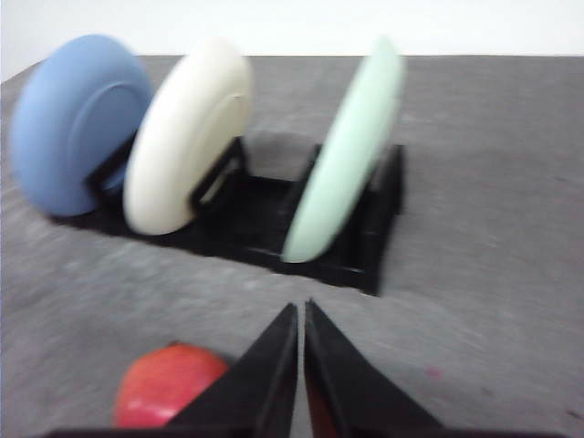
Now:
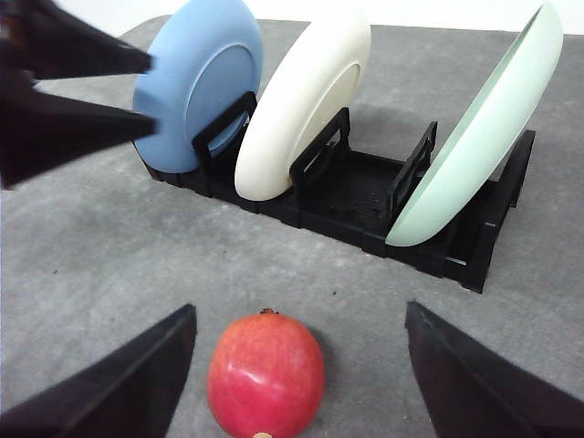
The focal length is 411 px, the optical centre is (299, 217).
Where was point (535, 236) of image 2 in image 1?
[419, 238]
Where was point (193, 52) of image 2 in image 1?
[75, 94]
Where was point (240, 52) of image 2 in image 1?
[124, 91]
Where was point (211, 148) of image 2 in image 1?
[106, 187]
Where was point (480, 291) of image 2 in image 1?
[376, 294]
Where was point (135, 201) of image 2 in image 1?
[32, 249]
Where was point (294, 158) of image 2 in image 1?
[187, 188]
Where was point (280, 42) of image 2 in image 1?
hidden
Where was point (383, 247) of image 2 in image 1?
[288, 265]
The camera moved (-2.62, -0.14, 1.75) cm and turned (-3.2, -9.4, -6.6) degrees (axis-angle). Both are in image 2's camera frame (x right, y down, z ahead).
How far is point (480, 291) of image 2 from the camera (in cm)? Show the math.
In image 1: (376, 294)
Lens distortion: small
Without the rotation = (376, 294) rotated by (3.2, 9.4, 6.6) degrees = (439, 286)
Disparity in x = 439 - 480 = -41 px
Pixels from centre = 439 - 299 = 140 px
Depth = (focal length × move right - pixels from centre × move ahead) / disparity = (411 × (-2.62) - 140 × 1.75) / (-41) = (-1076.82 - 245) / (-41) = -1321.82 / (-41) = 32.2 cm
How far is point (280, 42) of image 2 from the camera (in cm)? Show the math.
In image 1: hidden, so can't triangulate
Estimated depth ≈ 74.1 cm
